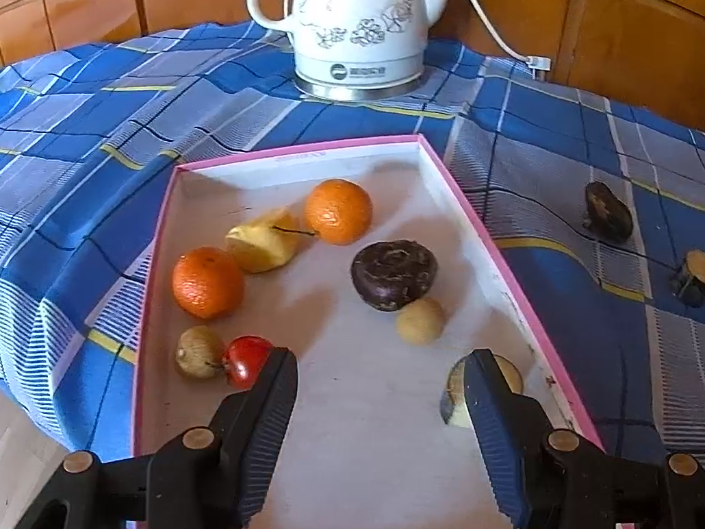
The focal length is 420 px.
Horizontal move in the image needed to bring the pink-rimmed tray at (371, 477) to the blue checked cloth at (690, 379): right.
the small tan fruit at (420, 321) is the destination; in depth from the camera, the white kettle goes closer
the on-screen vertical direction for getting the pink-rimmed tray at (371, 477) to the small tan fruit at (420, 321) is up
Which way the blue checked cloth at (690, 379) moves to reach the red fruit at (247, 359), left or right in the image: left.
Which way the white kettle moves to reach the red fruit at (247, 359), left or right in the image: left.
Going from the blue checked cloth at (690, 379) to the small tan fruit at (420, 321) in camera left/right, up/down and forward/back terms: 172 mm to the left, 46 mm up and 4 mm forward.
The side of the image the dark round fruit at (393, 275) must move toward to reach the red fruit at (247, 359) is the left.
